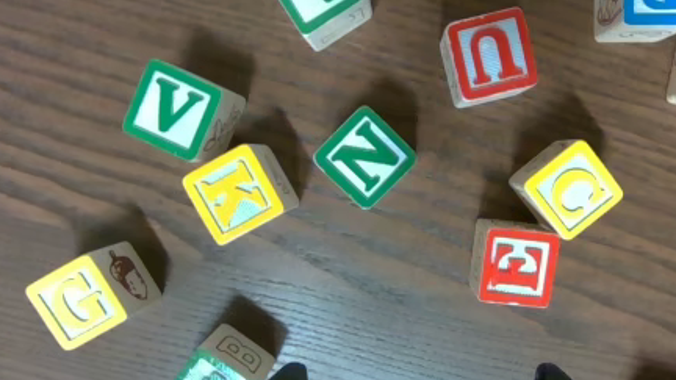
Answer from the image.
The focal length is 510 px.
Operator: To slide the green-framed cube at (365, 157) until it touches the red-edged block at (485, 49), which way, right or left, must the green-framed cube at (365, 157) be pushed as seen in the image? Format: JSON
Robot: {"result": "right"}
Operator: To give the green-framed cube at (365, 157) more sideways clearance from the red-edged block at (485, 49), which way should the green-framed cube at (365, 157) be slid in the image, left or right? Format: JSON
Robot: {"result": "left"}
